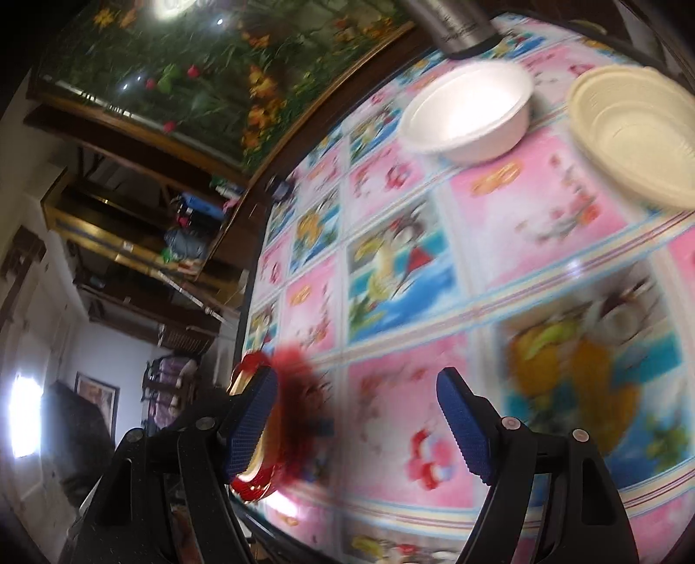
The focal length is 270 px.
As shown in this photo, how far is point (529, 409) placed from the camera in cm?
12.4

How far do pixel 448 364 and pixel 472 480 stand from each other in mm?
86

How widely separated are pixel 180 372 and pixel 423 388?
3371 mm

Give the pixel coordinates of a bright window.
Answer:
(24,416)

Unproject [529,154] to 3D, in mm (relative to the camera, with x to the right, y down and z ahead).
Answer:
(152, -126, 170)

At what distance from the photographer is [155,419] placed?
94.66 inches

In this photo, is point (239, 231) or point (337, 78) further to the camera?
point (239, 231)

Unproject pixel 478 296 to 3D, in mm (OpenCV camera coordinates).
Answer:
(89, -2, 179)

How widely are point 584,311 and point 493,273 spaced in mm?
74

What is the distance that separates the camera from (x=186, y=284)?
81.71 inches

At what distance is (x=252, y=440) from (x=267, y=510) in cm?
30.5

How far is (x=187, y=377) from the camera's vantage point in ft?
8.67

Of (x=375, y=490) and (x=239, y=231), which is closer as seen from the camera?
(x=375, y=490)

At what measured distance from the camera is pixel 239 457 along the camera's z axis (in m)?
0.07

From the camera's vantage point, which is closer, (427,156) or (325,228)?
(427,156)

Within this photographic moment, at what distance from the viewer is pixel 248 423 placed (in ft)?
0.27

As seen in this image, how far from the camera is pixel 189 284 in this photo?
2100 mm

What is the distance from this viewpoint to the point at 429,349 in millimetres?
196
